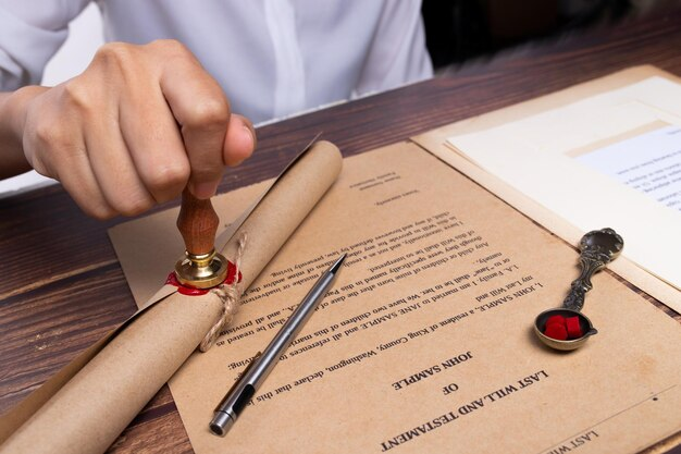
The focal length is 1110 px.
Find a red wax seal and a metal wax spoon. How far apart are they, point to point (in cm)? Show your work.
Red wax seal: at (202, 291), depth ≈ 55.8 cm
Metal wax spoon: at (582, 284), depth ≈ 57.1 cm
Gap across the image ≈ 19.4 cm
Depth gap = 57.1 - 55.8 = 1.3 cm
Distance = sqrt(gap across the image^2 + depth gap^2) = sqrt(19.4^2 + 1.3^2) = 19.4 cm
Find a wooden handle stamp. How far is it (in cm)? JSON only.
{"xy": [199, 244], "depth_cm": 55.9}
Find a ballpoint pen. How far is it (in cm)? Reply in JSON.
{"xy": [270, 354], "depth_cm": 53.7}
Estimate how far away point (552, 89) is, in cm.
80.9
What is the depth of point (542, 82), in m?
0.82
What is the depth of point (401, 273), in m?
0.59
